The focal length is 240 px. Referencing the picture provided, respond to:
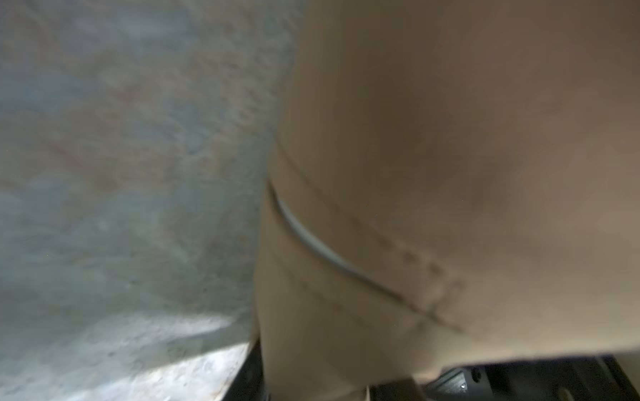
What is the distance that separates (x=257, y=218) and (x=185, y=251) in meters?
0.020

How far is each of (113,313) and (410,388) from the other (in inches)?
3.17

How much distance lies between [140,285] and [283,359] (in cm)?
4.1

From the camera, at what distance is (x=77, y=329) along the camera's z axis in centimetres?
6.0

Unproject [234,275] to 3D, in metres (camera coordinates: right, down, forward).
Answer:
(-0.027, 0.022, 0.074)

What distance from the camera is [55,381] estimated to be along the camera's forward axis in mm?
64

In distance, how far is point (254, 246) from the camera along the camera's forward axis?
72 millimetres

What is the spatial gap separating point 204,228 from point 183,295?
22 millimetres

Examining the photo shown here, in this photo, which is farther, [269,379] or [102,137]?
[269,379]

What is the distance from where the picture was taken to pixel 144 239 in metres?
0.057

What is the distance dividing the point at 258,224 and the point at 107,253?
34 millimetres

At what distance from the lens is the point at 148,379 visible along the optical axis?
3.10 inches

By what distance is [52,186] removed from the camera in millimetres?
45

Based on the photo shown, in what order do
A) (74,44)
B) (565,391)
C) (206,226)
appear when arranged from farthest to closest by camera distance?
(565,391) → (206,226) → (74,44)

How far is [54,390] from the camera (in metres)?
0.065

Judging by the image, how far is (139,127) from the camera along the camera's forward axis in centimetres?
4.7

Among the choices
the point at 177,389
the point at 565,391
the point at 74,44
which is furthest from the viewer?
the point at 565,391

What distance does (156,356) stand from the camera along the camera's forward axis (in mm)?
76

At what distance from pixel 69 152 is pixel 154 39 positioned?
2.5cm

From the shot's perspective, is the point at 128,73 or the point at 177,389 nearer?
the point at 128,73

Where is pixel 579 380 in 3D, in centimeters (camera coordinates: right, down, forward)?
(11.4, 7.4, 10.6)

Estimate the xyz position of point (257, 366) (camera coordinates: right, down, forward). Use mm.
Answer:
(-18, 46, 71)

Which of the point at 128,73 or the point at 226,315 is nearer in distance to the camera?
the point at 128,73
